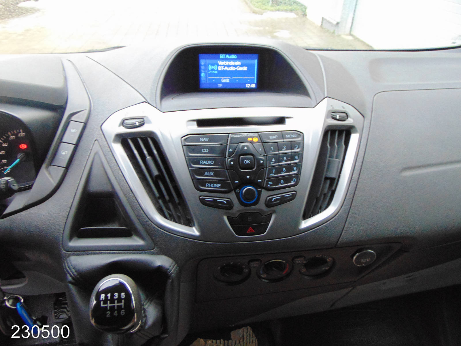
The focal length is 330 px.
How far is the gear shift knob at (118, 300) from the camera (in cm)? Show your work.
Opposite edges: (116, 273), (116, 333)
Actual size ≈ 7.4 cm
Size in the image = 333 - 273 = 60 px
Depth = focal length × actual size / size in the image = 330 × 7.4 / 60 = 40.7 cm
